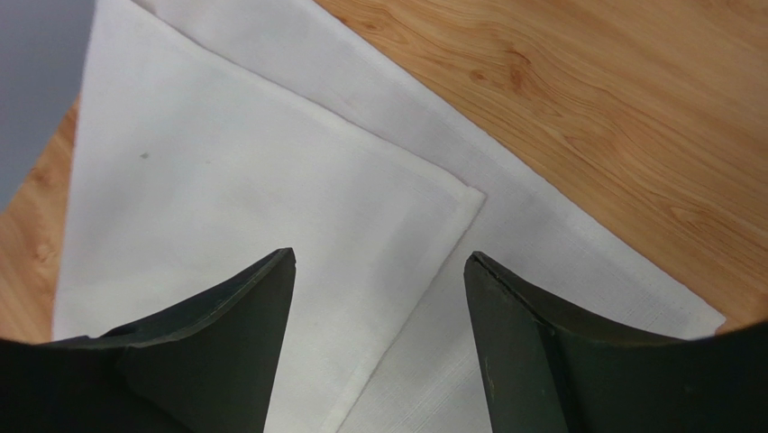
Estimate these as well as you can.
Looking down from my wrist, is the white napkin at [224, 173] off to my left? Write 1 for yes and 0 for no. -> 1
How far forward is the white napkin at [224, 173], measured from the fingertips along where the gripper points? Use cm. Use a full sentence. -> Ignoring sideways offset, the white napkin at [224, 173] is ahead of the fingertips along the tool axis by 10.1 centimeters.
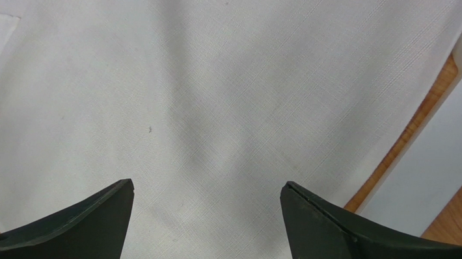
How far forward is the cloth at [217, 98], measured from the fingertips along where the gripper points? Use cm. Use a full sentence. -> Ignoring sideways offset, the cloth at [217, 98] is ahead of the fingertips along the tool axis by 8.6 centimeters.
